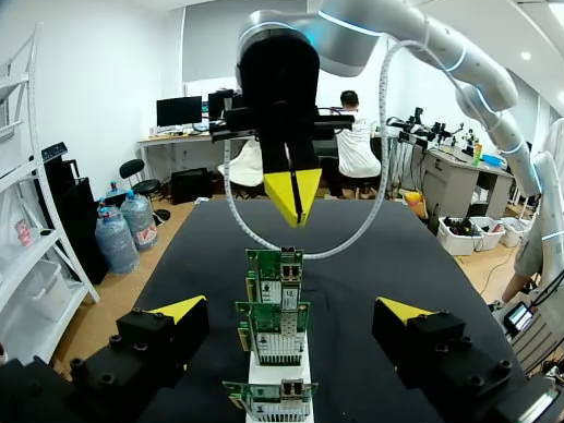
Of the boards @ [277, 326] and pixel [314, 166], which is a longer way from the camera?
boards @ [277, 326]
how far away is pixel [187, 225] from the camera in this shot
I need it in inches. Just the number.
22.8
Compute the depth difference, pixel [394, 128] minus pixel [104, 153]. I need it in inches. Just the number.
24.2
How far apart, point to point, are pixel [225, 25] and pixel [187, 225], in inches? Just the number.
121.0
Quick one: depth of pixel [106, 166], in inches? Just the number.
67.9
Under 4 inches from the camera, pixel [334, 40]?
nope
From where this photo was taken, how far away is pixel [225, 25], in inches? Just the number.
88.7
